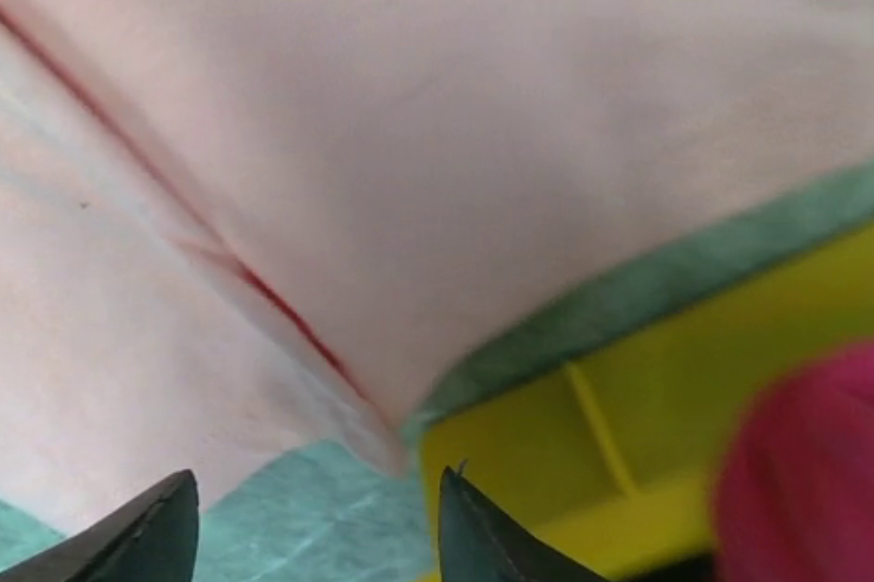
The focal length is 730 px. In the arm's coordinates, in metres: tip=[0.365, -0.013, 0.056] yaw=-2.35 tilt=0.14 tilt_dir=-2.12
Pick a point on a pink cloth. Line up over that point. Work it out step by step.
Pink cloth: at (93, 225)
Spot straight below the gripper: (296, 343)
Offset right in the image ≈ -0.039 m
Offset up in the image ≈ 0.038 m
Image right, in the arm's axes = (cos(yaw), sin(yaw)) = (cos(-2.35), sin(-2.35)) = (-0.703, -0.711)
Image up, in the arm's axes = (-sin(yaw), cos(yaw)) = (0.711, -0.703)
Move = offset right * image right + offset up * image up = -0.039 * (-0.703, -0.711) + 0.038 * (0.711, -0.703) = (0.054, 0.001) m
New position = tip + move = (0.365, -0.013) + (0.054, 0.001) = (0.419, -0.012) m
Length of the move = sqrt(0.054^2 + 0.001^2) = 0.054 m
Lined up before moving (within 0.02 m)? 0.054 >= 0.02, so no
